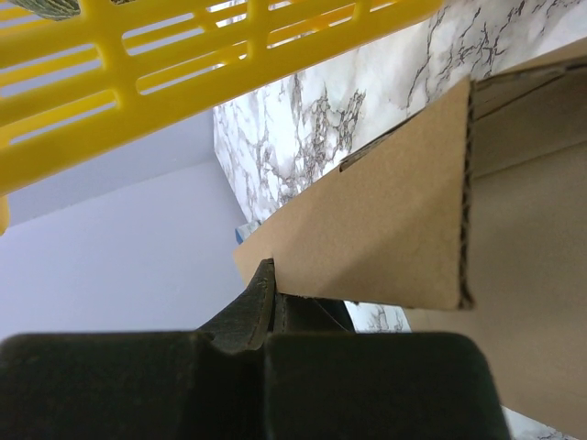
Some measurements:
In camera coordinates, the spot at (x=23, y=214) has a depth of 72.8 cm.
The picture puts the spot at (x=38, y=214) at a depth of 75.1 cm.
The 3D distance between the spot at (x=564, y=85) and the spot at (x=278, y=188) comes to 41.0 cm.
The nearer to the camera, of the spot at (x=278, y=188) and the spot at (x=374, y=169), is the spot at (x=374, y=169).
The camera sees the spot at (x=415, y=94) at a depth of 22.8 cm.
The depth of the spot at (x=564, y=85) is 14.9 cm.
